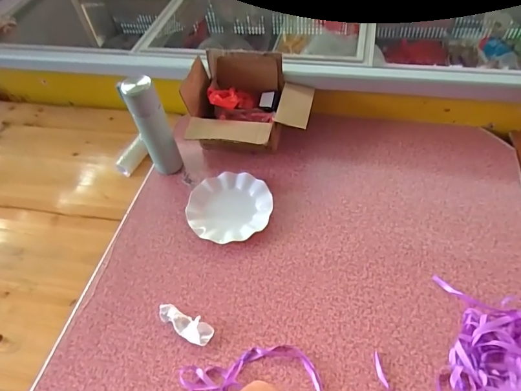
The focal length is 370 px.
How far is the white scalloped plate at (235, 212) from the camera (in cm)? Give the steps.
Endpoints: (185, 208), (273, 208)
Actual size ≈ 19.1 cm
Size in the image = 273 - 185 = 88 px
Depth = focal length · actual size / size in the image = 370 · 19.1 / 88 = 80.3 cm
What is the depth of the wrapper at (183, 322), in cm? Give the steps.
Endpoints: (159, 305), (210, 339)
Actual size ≈ 11.0 cm
Size in the image = √((210 - 159)² + (339 - 305)²) = 61 px
Depth = focal length · actual size / size in the image = 370 · 11.0 / 61 = 66.7 cm
